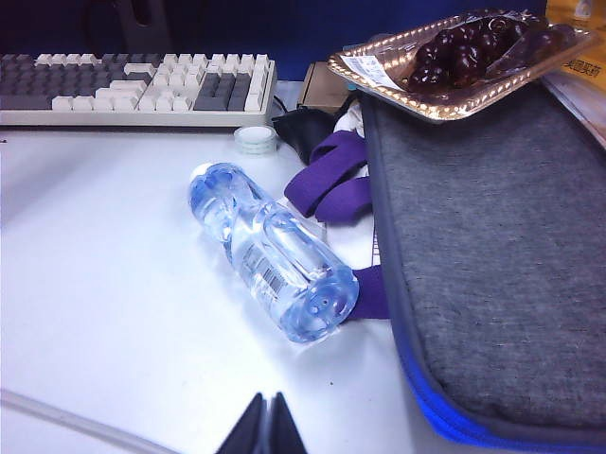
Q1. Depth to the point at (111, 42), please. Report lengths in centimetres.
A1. In camera coordinates, the point at (111, 42) has a depth of 67.1 cm.

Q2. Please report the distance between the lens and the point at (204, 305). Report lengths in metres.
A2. The point at (204, 305) is at a depth of 0.289 m.

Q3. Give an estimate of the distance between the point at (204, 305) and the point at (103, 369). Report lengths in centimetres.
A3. The direct distance between the point at (204, 305) and the point at (103, 369) works out to 6.8 cm.

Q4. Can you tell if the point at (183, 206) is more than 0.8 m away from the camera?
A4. no

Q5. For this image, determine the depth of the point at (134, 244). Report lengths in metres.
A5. The point at (134, 244) lies at roughly 0.343 m from the camera.

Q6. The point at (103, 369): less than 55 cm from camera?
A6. yes

